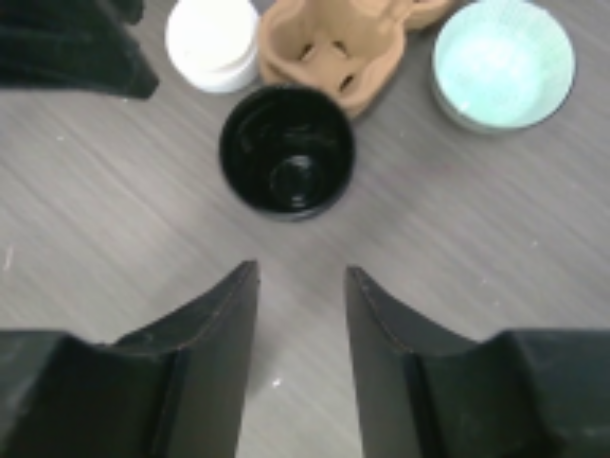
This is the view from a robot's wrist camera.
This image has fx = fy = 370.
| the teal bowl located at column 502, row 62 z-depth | 33 cm |
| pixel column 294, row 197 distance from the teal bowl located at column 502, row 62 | 22 cm |
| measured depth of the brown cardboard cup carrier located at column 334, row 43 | 33 cm |
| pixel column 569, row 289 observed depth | 33 cm |
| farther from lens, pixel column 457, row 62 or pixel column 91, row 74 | Pixel column 457, row 62 |
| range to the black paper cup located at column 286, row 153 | 32 cm |
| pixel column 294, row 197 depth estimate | 33 cm |
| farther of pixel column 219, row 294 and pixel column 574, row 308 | Pixel column 574, row 308 |
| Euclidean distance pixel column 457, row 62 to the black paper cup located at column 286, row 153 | 17 cm |
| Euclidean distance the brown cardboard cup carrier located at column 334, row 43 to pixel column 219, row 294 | 30 cm |
